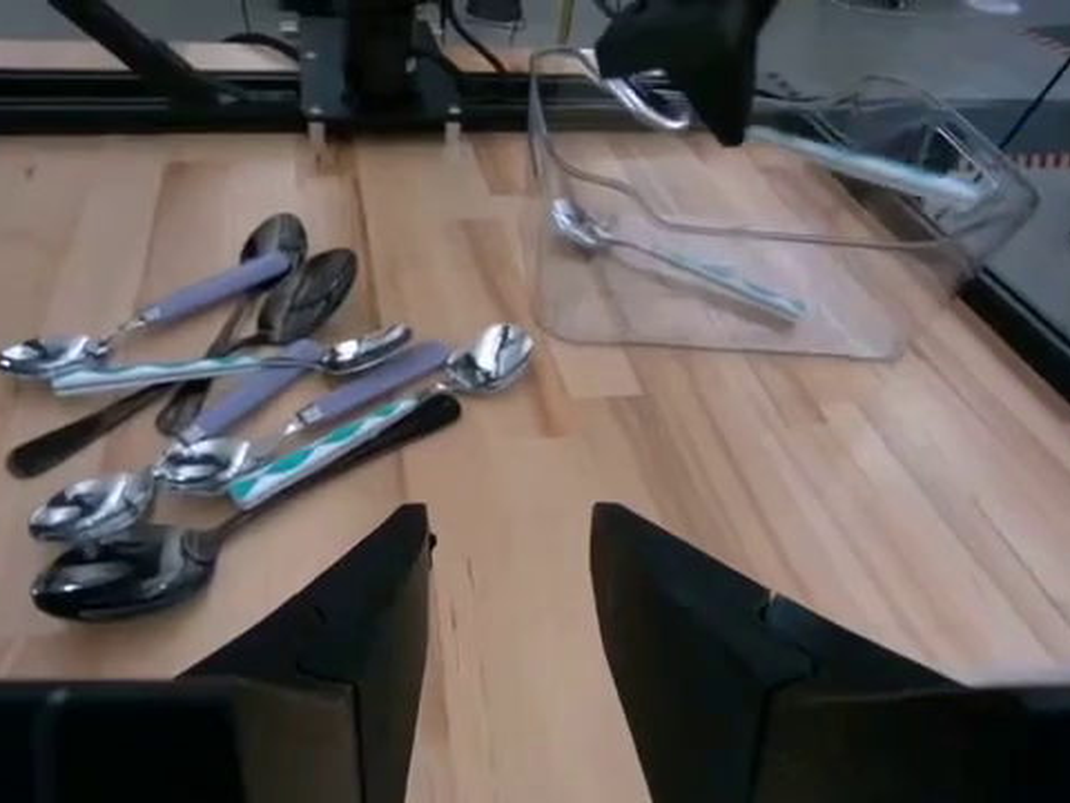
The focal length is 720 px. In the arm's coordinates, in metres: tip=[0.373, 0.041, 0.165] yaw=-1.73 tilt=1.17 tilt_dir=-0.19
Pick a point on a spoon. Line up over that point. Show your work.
Spoon: at (669, 255)
Where the gripper would land: below the picture
Error right in the picture ~ 0.114 m
Error up in the picture ~ 0.264 m
Picture right, in the arm's axes = (cos(yaw), sin(yaw)) = (cos(-1.73), sin(-1.73)) = (-0.159, -0.987)
Picture up, in the arm's axes = (-sin(yaw), cos(yaw)) = (0.987, -0.159)
Move = error right * picture right + error up * picture up = 0.114 * (-0.159, -0.987) + 0.264 * (0.987, -0.159) = (0.242, -0.154) m
Goal = tip + move = (0.373, 0.041) + (0.242, -0.154) = (0.615, -0.113) m
Distance to move = sqrt(0.242**2 + (-0.154)**2) = 0.287 m
Lined up already (within 0.02 m)? 0.287 >= 0.02, so no
